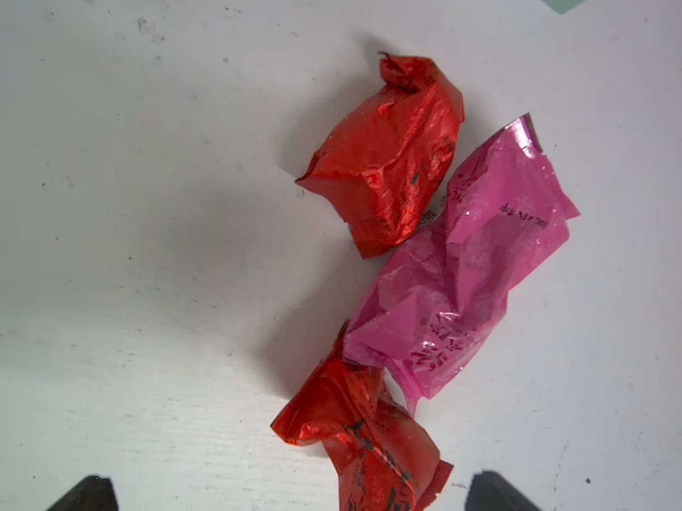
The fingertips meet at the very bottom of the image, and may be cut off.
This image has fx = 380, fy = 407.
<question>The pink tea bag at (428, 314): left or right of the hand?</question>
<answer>right</answer>
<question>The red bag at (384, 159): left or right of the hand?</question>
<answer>right</answer>
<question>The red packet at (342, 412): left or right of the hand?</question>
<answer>right</answer>
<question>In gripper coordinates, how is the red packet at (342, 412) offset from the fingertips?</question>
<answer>1.8 cm right, then 2.1 cm down, then 4.6 cm forward</answer>
